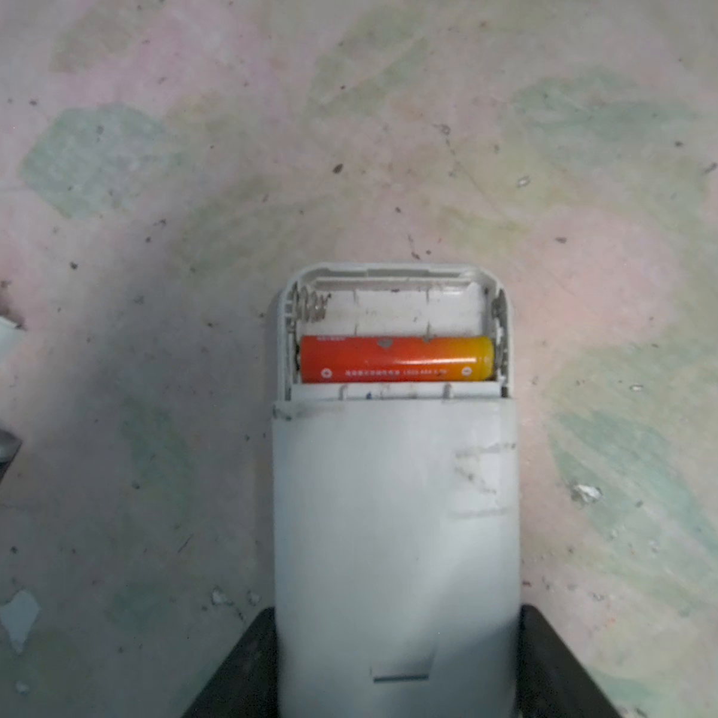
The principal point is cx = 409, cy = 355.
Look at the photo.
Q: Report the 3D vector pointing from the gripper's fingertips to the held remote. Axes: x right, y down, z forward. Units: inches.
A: 0.0, -0.9, -0.3
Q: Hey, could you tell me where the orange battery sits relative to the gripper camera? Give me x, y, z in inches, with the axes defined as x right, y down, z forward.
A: 0.0, -0.3, 3.6
